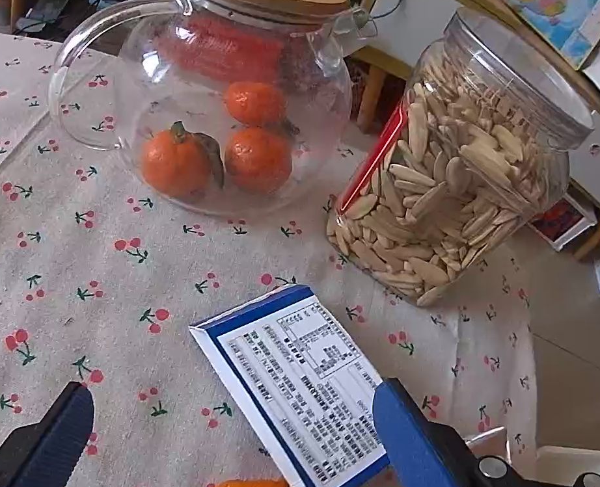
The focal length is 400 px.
- Looking from the camera, how much further away is the spot at pixel x=46, y=7 than the spot at pixel x=71, y=261, in cm?
- About 44.2 cm.
- Looking from the camera, how much further away is the spot at pixel x=456, y=303 than the spot at pixel x=253, y=354, in cm?
- About 9.3 cm.
- Looking from the camera, how much further away is the spot at pixel x=382, y=142 than the spot at pixel x=448, y=68, in cm?
- About 3.5 cm.
- What's the depth of the spot at pixel x=132, y=268 in this frame, in cm?
- About 18.8 cm.
- How far would I have to move to get from the spot at pixel x=71, y=261 to the spot at pixel x=46, y=7 in a straight line, in cm?
- About 79.8 cm.
- How far apart, point to point, are the spot at pixel x=456, y=303 and the spot at pixel x=448, y=68, in cm?
- About 15.5 cm.
